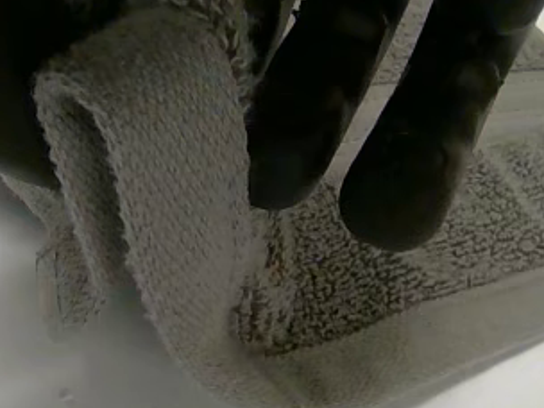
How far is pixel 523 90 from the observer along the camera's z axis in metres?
0.314

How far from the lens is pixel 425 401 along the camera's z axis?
0.175m

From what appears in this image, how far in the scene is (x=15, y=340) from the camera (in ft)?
0.448

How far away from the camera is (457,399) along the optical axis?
18.0 cm

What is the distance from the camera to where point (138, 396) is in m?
0.140
